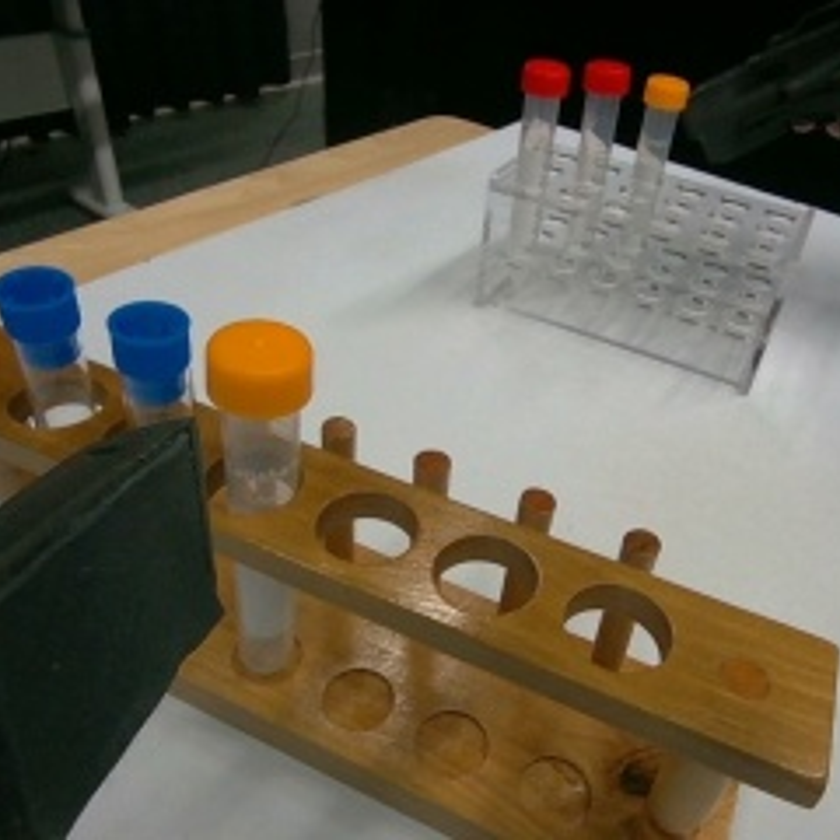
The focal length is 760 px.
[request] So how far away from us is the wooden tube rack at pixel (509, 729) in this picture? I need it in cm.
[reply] 21 cm
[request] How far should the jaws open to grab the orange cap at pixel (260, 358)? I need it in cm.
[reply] 2 cm
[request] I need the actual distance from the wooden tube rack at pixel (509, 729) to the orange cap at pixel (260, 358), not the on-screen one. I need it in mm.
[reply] 126 mm
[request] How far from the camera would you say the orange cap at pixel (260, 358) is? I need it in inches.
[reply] 6 in
